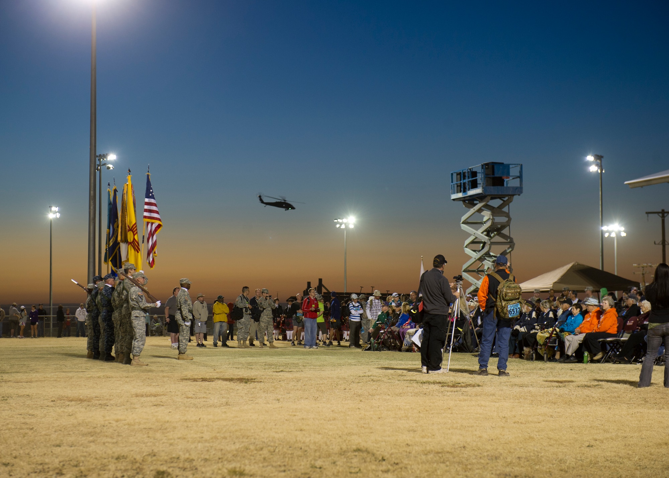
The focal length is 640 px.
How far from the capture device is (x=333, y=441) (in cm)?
551

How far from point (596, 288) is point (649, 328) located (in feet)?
57.1

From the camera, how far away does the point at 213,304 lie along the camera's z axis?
20531 millimetres

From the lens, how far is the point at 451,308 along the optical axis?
15.4 metres

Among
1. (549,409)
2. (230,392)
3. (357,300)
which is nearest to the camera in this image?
(549,409)

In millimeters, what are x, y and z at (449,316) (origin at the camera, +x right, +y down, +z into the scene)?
(2924, 1989, 16297)

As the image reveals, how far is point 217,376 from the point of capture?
11.0 m

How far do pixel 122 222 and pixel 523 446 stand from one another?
19.0m

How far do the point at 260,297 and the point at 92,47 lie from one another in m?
9.40

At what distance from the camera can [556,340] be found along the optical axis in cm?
1473

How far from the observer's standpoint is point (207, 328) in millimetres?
36375

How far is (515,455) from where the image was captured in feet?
16.6

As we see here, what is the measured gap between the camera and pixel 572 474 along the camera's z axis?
451cm

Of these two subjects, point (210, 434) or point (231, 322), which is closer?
point (210, 434)

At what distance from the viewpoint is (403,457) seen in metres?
4.96

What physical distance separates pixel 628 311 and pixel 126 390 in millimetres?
10736

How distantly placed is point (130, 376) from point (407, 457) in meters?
7.10

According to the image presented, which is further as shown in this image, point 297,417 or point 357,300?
point 357,300

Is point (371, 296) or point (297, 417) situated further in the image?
point (371, 296)

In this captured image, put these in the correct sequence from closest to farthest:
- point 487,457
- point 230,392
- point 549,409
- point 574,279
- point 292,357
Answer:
point 487,457, point 549,409, point 230,392, point 292,357, point 574,279

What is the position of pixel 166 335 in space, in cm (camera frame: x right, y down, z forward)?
(-850, 486, 3234)

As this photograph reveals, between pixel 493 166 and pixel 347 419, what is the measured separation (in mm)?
33309

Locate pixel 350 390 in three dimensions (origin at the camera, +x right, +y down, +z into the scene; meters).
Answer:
(0.22, 2.11, 8.87)
